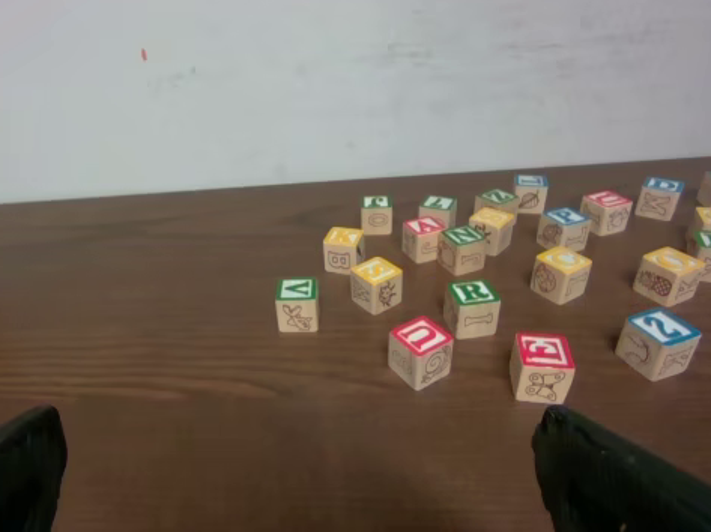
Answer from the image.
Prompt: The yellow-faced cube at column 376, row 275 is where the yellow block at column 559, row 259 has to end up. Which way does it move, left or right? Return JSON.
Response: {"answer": "left"}

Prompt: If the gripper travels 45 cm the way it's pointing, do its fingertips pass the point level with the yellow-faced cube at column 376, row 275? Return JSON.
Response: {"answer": true}

